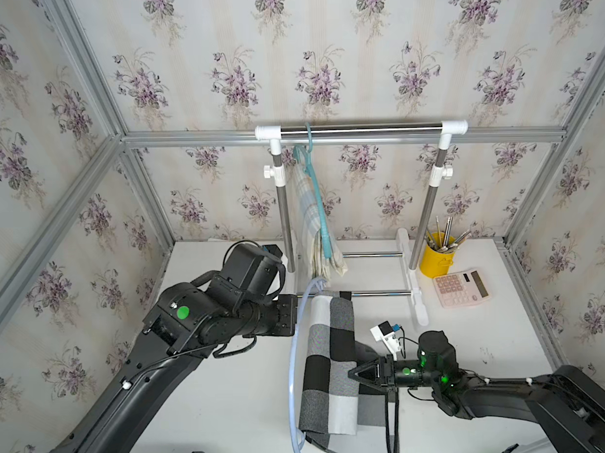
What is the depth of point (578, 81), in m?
0.889
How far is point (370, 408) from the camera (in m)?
0.862
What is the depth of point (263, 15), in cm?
78.5
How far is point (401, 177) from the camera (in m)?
1.104
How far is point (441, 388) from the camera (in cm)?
70.1
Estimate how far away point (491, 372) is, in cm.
93.5
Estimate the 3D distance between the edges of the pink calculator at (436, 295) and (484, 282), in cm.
15.1
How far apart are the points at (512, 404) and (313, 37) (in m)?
0.853
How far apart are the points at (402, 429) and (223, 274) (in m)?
0.610
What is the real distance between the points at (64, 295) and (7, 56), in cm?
46.0
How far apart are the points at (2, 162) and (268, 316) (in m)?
0.565
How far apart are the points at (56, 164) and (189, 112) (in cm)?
33.8
